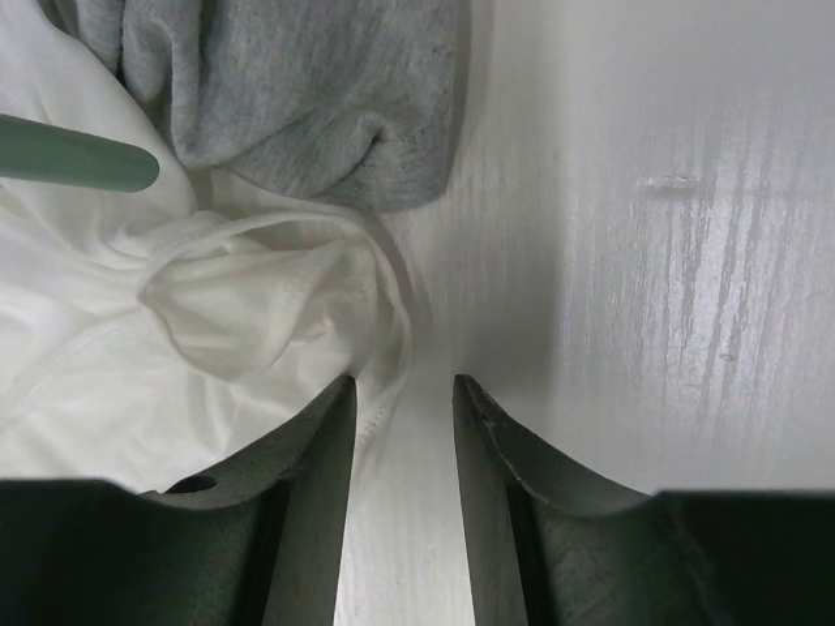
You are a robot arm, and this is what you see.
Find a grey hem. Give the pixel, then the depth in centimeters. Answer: 313,91, 13 cm
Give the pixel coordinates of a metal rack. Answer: I don't see any metal rack in this image.
